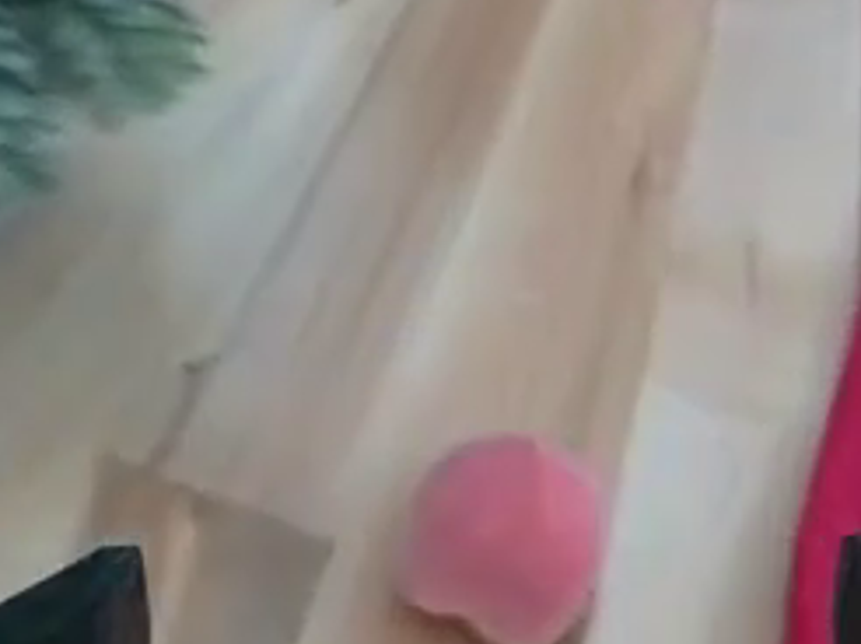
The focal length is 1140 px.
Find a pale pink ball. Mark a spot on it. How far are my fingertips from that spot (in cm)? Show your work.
Where the fingertips would meet: pixel (486, 588), depth ≈ 11.0 cm
Pale pink ball: pixel (505, 509), depth ≈ 16.9 cm
Ahead = object depth - fingertip depth = 16.9 - 11.0 = 5.9 cm
Right of the fingertips ≈ 0.8 cm
Down from the fingertips ≈ -0.1 cm
Total distance = sqrt(ahead^2 + right^2 + down^2) = sqrt(5.9^2 + 0.8^2 + (-0.1)^2) = 6.0 cm
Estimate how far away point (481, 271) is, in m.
0.23
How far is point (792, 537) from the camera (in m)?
0.21
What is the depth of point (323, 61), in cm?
26.8
